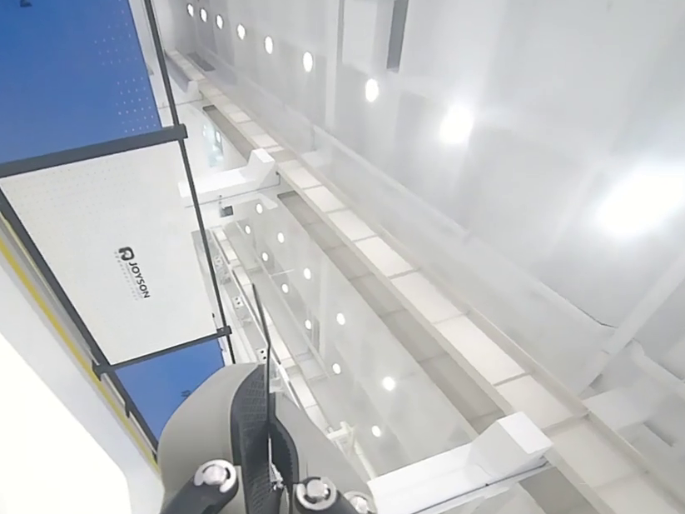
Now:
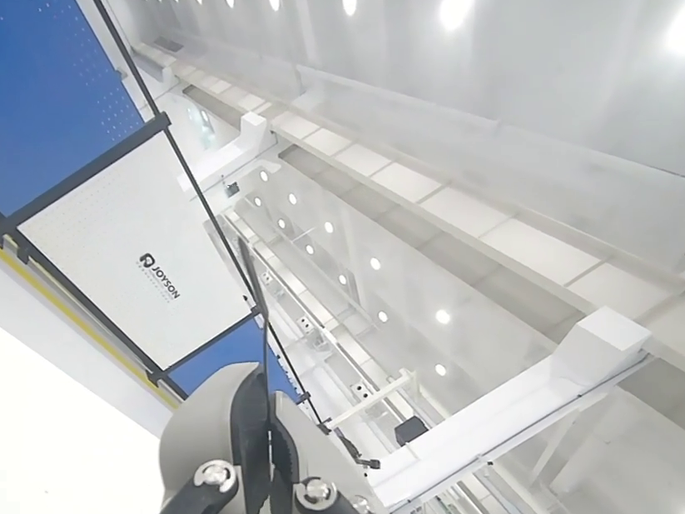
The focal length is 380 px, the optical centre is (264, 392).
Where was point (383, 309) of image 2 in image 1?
[338, 362]
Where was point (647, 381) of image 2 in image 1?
[543, 485]
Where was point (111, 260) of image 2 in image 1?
[89, 242]
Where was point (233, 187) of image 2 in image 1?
[228, 209]
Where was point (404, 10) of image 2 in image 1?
[417, 110]
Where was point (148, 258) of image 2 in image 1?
[128, 252]
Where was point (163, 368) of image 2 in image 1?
[111, 363]
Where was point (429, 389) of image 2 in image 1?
[363, 447]
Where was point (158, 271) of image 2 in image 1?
[134, 267]
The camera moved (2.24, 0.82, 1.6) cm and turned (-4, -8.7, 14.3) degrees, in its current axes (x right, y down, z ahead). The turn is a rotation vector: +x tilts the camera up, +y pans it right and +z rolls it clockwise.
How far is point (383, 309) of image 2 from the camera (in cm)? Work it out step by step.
Match in image 1: (338, 362)
Lens distortion: small
Without the rotation = (338, 362) rotated by (4, 8.7, -14.3) degrees = (387, 308)
Parallax in x = 387 - 383 = 4 px, too small to triangulate
Depth ≈ 569.7 cm
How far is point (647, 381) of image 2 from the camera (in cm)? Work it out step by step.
Match in image 1: (543, 485)
Lens distortion: too large to triangulate
Depth ≈ 272.4 cm
